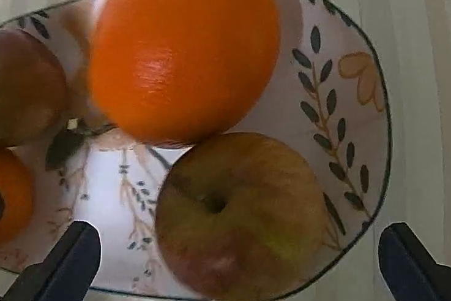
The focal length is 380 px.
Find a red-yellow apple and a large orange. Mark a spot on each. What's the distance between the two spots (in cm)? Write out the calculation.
Red-yellow apple: at (242, 219), depth ≈ 11.8 cm
Large orange: at (187, 30), depth ≈ 12.3 cm
Difference across the image ≈ 6.4 cm
Depth difference = 12.3 - 11.8 = 0.5 cm
Total distance = sqrt(difference across the image^2 + depth difference^2) = sqrt(6.4^2 + 0.5^2) = 6.4 cm
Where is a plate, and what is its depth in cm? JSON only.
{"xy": [324, 100], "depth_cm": 17.7}
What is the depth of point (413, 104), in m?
0.178
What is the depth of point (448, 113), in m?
0.174
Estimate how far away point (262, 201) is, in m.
0.118
